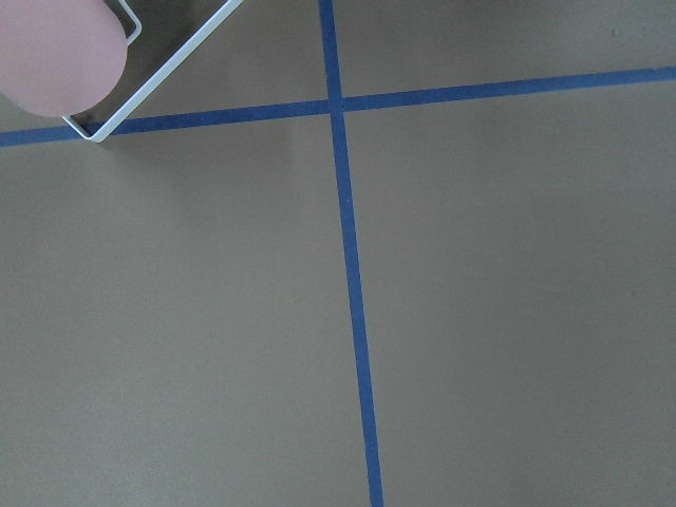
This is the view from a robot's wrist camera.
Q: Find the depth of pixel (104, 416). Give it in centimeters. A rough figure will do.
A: Estimated at 36 cm.
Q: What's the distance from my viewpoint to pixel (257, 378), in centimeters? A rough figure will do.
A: About 36 cm from the camera.
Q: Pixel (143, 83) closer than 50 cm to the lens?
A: Yes
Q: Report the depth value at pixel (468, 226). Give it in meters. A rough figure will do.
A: Somewhere near 0.36 m.
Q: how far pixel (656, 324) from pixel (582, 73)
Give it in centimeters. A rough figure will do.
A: Somewhere around 20 cm.
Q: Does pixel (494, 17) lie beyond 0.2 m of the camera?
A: Yes
